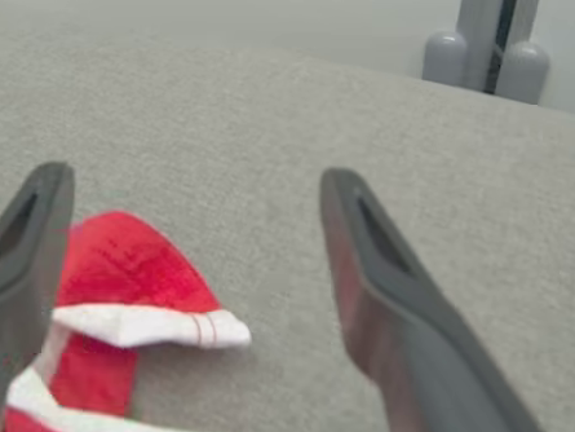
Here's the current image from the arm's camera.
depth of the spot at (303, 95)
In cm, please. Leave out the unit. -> 35.3
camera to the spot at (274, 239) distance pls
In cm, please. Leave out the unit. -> 26.2
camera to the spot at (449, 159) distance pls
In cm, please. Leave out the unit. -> 30.6
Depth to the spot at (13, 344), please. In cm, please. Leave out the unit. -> 7.8
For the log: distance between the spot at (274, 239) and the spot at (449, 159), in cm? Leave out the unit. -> 9.8
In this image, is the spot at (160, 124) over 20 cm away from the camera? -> yep
